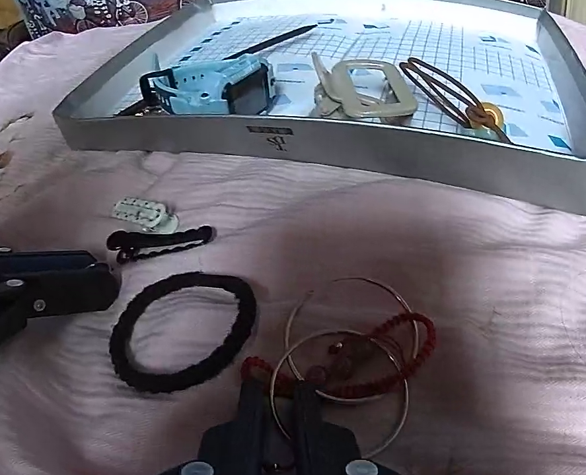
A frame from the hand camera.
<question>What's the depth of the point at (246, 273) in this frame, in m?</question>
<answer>I'd say 0.155 metres.</answer>
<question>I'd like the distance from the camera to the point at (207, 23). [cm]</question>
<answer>Close to 39.5 centimetres.</answer>
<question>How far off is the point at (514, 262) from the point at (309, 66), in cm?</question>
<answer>~20.7 centimetres</answer>
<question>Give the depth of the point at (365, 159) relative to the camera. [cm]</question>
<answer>Its depth is about 18.8 centimetres.</answer>
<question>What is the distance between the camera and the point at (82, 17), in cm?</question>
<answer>It's 96.0 centimetres away.</answer>
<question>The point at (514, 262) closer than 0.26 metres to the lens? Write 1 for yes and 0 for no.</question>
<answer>1</answer>
